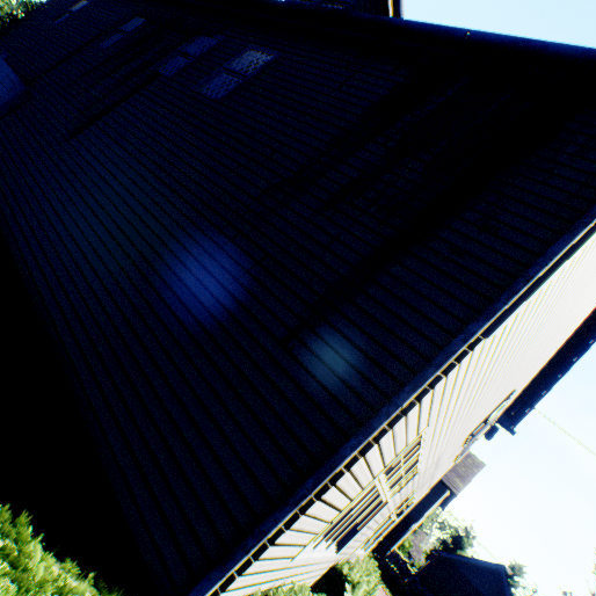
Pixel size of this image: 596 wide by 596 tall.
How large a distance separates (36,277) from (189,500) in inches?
173

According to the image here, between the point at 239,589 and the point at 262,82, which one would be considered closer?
the point at 239,589

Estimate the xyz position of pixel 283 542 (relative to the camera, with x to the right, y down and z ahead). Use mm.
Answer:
(-128, 2062, 2981)

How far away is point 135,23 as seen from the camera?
11.4 m

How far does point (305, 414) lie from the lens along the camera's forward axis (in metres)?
3.33

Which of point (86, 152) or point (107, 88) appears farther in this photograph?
point (107, 88)

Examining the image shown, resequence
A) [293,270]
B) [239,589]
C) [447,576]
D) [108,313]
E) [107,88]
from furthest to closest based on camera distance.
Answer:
1. [447,576]
2. [107,88]
3. [108,313]
4. [293,270]
5. [239,589]

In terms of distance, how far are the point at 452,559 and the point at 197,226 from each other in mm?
28795

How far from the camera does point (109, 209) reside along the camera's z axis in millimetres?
6010

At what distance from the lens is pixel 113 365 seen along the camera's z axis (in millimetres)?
4180

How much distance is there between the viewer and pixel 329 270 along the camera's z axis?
4.19 metres

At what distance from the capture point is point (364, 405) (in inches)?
128

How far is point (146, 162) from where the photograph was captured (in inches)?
256

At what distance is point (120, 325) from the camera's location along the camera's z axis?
14.8 ft

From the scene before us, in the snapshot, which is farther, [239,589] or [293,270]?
[293,270]

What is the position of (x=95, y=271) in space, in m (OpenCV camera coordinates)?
(-2.92, -0.36, 5.21)

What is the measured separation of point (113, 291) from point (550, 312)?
579 centimetres

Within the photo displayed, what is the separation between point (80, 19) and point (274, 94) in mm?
10865

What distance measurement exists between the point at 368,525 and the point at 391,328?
478 centimetres

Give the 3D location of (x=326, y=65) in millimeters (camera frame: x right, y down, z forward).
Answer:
(457, -3957, 6718)

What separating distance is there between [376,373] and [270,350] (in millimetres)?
1085

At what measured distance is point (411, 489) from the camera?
25.0ft

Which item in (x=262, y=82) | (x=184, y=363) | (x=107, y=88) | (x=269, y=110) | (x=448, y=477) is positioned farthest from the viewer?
(x=448, y=477)
